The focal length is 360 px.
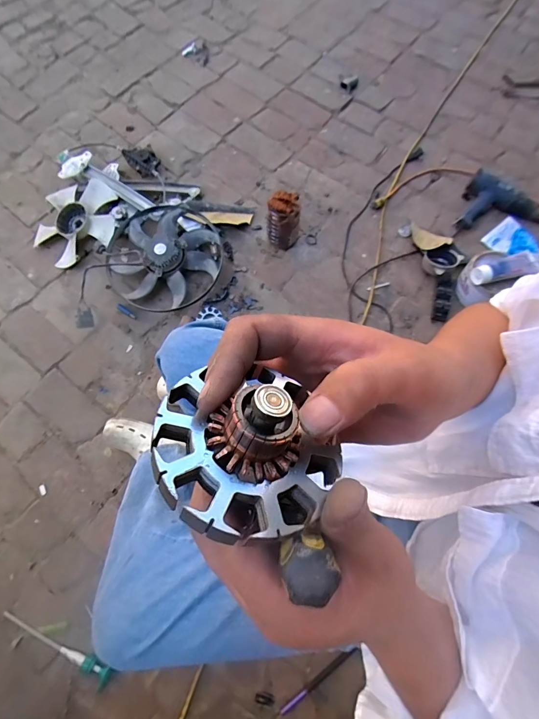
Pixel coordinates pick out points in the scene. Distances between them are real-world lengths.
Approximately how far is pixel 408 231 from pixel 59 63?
1.53 m

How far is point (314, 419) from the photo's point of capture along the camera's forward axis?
0.14 m

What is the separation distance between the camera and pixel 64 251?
1.12m

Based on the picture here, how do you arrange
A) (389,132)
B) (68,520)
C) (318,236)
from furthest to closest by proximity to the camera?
(389,132) → (318,236) → (68,520)

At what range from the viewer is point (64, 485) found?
91.0cm

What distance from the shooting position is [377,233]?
114.0 centimetres

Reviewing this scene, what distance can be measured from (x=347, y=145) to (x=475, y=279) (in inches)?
26.29

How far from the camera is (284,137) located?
128.9cm

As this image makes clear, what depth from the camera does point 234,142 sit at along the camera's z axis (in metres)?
1.26

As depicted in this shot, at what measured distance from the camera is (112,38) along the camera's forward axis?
1.53 m

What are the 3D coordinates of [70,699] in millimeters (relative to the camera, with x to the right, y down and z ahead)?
(-419, 716, 767)

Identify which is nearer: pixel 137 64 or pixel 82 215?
pixel 82 215

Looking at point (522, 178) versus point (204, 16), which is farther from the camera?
point (204, 16)

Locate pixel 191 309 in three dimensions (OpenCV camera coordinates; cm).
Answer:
(-23.0, -14.7, 107.2)

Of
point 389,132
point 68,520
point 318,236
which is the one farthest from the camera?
point 389,132

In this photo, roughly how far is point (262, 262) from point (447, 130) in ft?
2.70

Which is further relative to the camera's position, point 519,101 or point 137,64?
point 137,64

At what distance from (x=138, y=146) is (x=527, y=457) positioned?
4.787ft

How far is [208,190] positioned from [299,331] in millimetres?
1183

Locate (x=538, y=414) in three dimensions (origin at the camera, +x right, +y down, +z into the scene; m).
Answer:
(0.176, 0.036, 0.233)

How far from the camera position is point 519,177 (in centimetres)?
118.2

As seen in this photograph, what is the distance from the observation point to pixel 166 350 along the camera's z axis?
1.694 ft

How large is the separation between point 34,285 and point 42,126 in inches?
27.20
